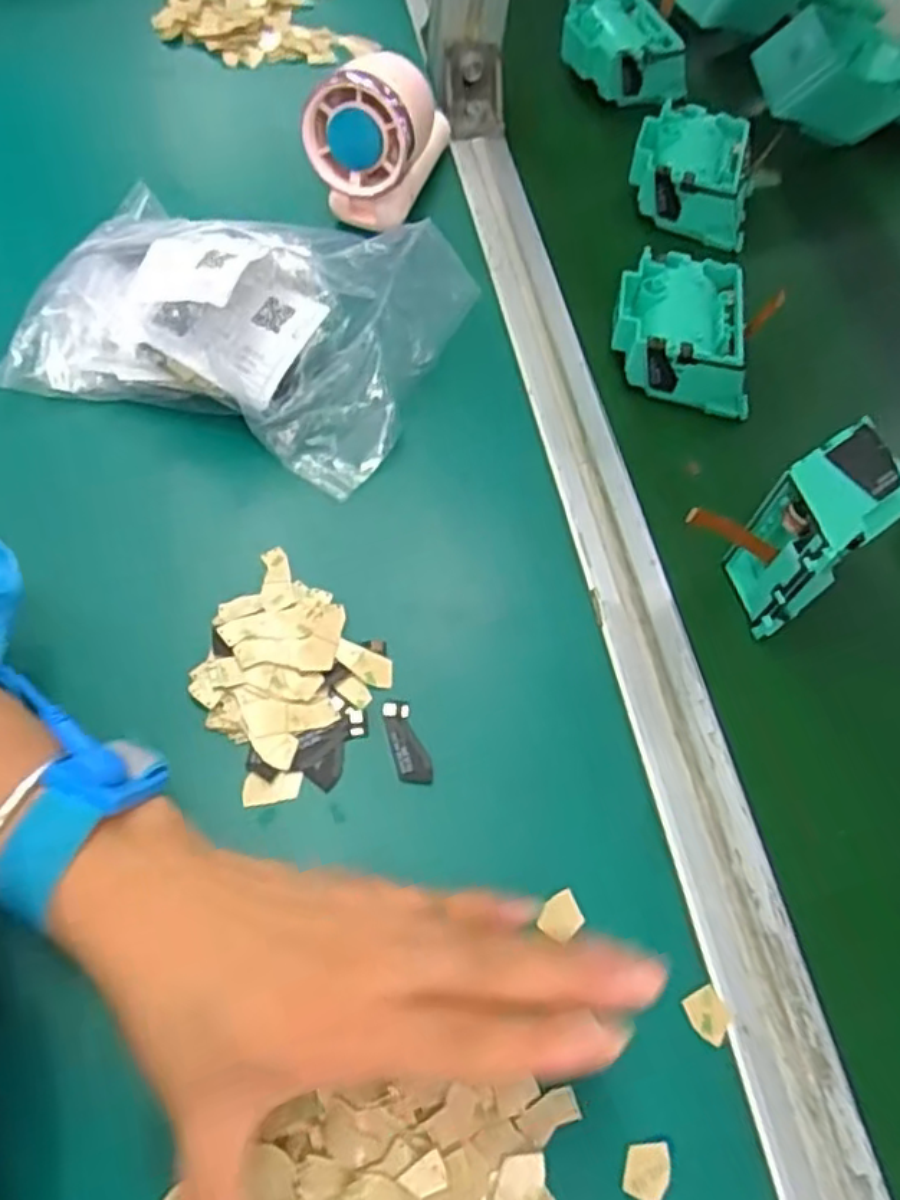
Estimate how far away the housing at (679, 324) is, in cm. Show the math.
Endpoints: (679, 252), (679, 405)
Real size ≈ 8.2 cm
Size in the image = 405 − 252 = 153 px
Focal length ≈ 850 px
Depth = focal length × real size ÷ size in the image = 850 × 8.2 ÷ 153 = 45.6 cm
